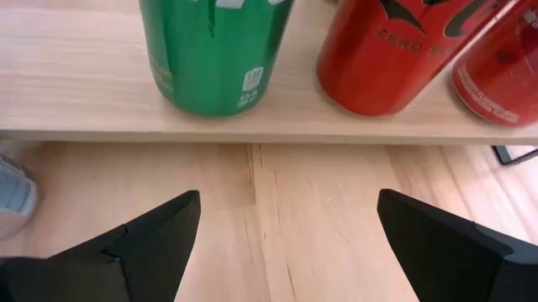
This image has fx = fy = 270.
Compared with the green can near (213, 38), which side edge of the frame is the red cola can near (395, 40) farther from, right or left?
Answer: left
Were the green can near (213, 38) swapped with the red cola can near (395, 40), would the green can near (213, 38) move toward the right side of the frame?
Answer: yes
